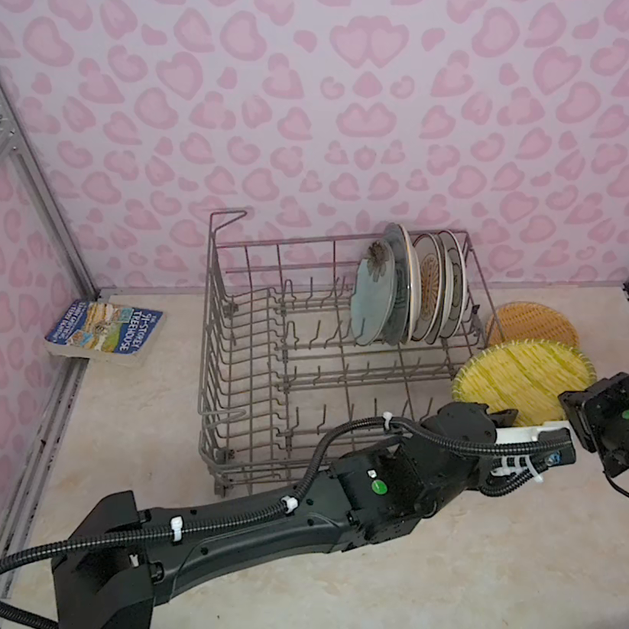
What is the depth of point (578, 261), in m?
1.218
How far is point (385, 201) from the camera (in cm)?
109.9
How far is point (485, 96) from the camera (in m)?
0.953
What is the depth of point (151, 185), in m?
1.070
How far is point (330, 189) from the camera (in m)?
1.083
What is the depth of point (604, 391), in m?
0.594
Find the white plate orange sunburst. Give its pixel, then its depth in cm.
(432, 279), 96.6 cm
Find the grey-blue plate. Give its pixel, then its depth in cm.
(397, 234), 95.7 cm
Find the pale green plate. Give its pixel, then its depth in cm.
(374, 285), 107.9 cm
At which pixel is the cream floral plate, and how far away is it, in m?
(449, 245), 0.978 m
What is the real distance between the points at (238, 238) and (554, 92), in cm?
63.4
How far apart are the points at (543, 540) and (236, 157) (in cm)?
82.5
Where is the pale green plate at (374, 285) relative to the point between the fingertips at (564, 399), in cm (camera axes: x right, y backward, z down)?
-20.7, -37.7, -17.4
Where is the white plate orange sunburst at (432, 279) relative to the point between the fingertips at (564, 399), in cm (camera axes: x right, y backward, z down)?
-11.5, -26.4, -17.4
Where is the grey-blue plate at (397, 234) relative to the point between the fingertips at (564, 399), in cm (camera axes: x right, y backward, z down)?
-17.6, -25.6, -24.9
